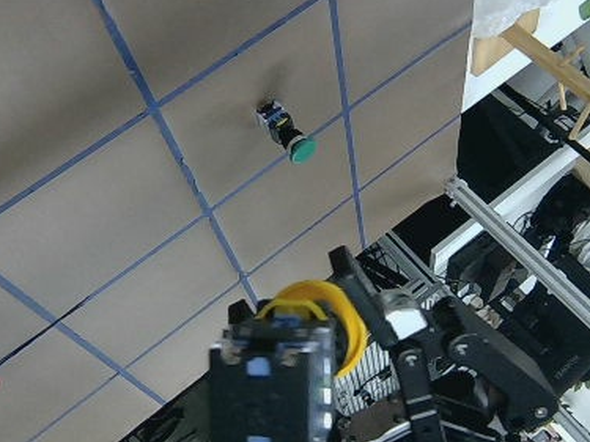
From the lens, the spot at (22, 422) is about 42.3 in away.
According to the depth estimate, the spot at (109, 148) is 30.6 in from the camera.
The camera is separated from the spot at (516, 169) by 87.2 in.
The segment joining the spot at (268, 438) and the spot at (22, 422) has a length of 34.7 in.
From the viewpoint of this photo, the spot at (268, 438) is 12.1 in away.
